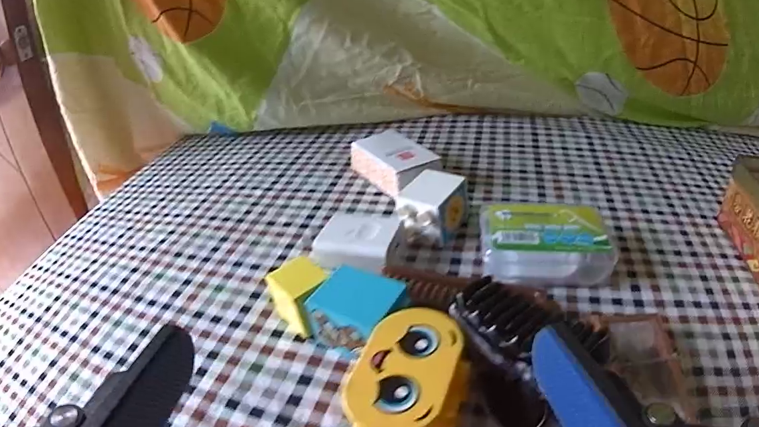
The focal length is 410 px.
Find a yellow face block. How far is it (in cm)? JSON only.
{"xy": [297, 277], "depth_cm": 20.5}
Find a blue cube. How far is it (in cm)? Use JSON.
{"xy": [346, 308], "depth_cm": 18.1}
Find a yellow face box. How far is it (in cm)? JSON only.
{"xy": [405, 389], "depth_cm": 14.0}
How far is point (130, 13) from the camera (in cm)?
38.5
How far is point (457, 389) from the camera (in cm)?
14.5
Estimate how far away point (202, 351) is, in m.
0.204
